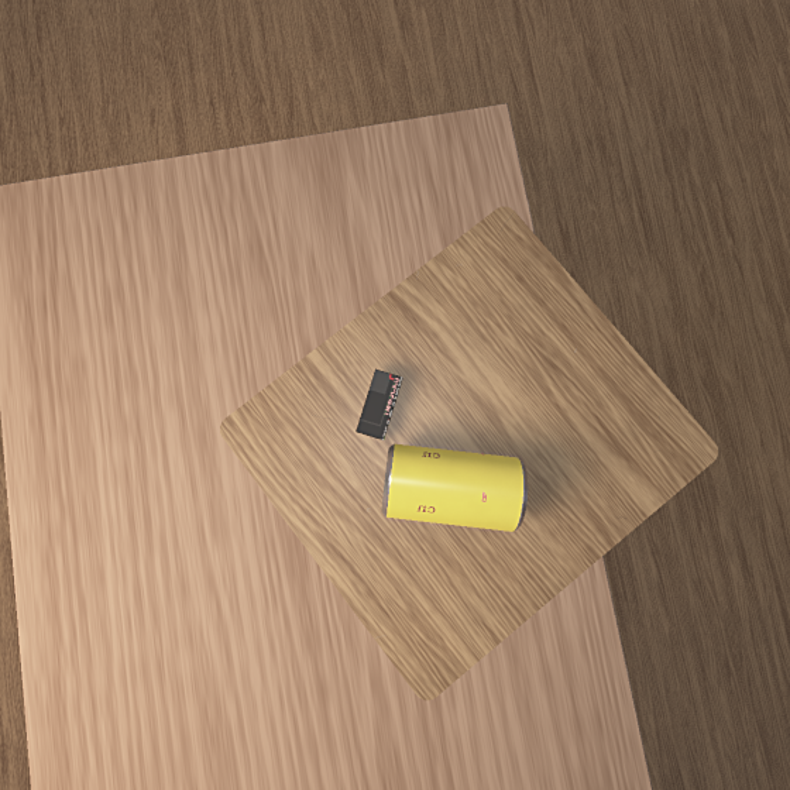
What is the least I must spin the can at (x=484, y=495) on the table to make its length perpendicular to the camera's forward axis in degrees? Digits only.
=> 6
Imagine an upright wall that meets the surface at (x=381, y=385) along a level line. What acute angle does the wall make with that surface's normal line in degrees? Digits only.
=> 0
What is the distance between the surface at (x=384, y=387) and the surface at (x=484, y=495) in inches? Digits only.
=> 5
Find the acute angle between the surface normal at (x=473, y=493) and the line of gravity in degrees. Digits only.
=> 2
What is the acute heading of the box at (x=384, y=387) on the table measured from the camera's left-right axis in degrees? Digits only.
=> 73
